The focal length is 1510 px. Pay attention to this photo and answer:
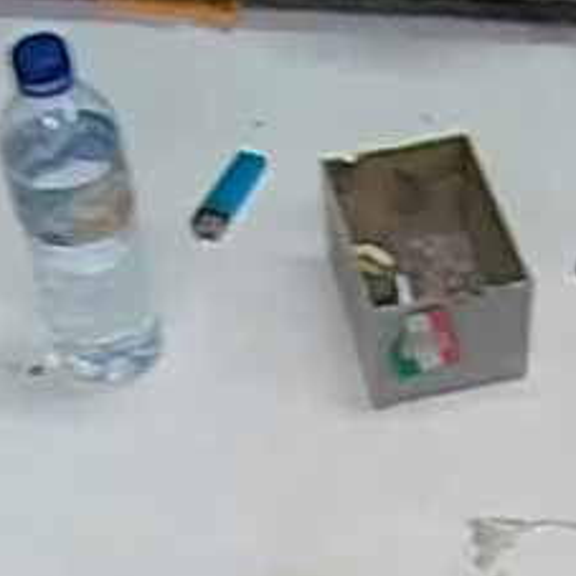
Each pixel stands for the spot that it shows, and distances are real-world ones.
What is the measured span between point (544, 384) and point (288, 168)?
27.0cm

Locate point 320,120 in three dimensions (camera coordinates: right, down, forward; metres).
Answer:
(0.024, -0.121, 1.100)

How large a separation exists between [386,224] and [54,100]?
0.806ft

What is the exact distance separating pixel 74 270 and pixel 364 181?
7.13 inches

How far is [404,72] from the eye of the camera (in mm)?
1086

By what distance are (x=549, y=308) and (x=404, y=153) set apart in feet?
0.422

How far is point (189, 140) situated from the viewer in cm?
107.0

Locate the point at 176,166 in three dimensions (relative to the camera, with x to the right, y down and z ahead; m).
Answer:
(-0.078, -0.085, 1.071)

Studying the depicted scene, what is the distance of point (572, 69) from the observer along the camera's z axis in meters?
1.076

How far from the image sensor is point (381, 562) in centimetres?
81.1

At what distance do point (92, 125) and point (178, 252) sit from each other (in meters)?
0.162

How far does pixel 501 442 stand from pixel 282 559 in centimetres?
14.2

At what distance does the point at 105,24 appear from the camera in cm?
114.6

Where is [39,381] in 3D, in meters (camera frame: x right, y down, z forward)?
(-0.148, 0.056, 0.919)

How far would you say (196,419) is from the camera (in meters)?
0.899

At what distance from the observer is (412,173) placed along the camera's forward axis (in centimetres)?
93.0

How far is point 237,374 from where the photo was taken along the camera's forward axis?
3.035ft

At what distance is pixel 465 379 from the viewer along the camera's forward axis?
0.879m
